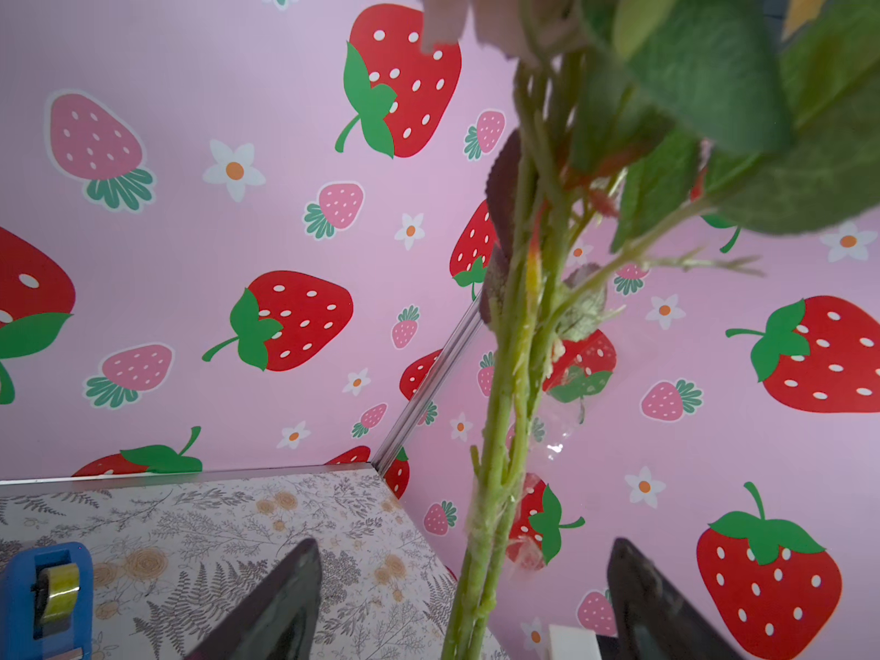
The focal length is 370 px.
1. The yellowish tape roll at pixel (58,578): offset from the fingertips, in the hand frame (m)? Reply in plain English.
The hand-frame displacement from the fingertips to the yellowish tape roll at pixel (58,578) is 0.357m to the left, 0.227m down and 0.136m forward.
